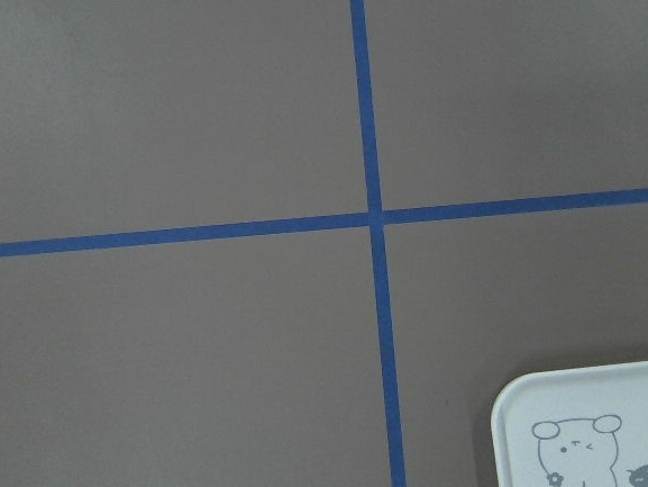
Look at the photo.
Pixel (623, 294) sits 35.7 centimetres from the camera.
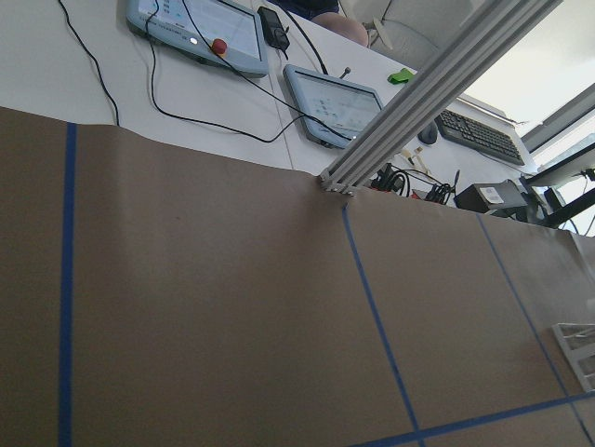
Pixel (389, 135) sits 61.3 centimetres from the camera.
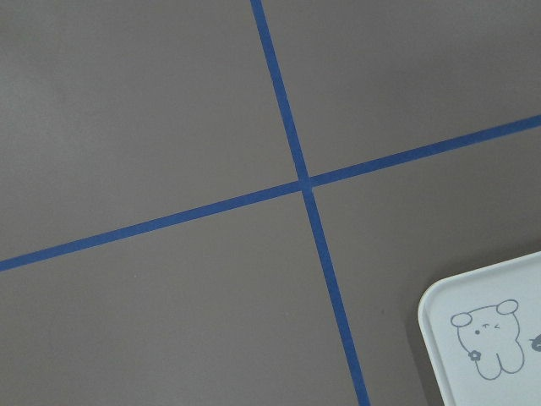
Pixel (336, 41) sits 37.2 centimetres from the camera.
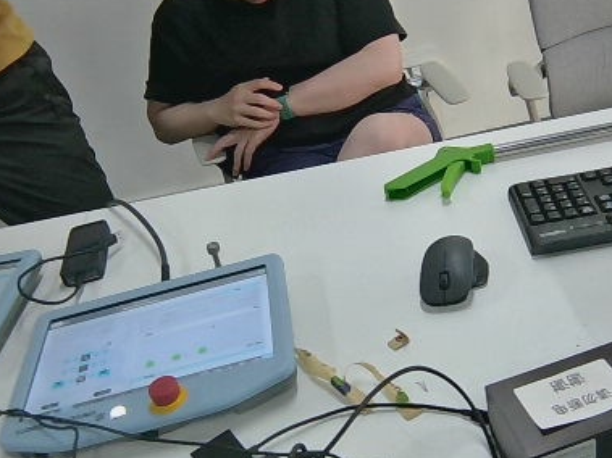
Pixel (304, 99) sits 142.3 centimetres from the camera.
